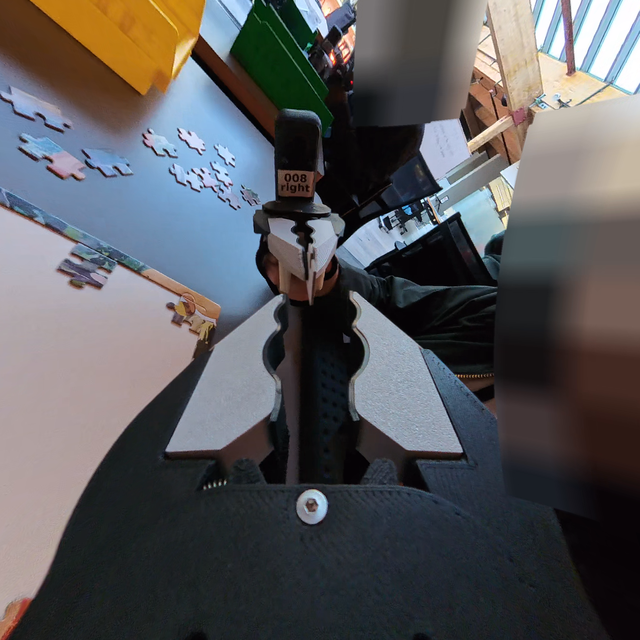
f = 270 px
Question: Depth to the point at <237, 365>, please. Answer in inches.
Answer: About 3 inches

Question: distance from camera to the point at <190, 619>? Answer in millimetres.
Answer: About 38 millimetres

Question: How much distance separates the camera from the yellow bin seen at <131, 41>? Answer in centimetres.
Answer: About 33 centimetres

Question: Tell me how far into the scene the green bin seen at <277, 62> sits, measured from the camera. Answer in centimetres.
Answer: About 65 centimetres

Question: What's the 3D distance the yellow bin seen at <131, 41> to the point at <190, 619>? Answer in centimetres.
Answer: About 52 centimetres

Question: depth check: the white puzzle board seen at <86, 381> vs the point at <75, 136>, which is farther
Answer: The point at <75, 136>

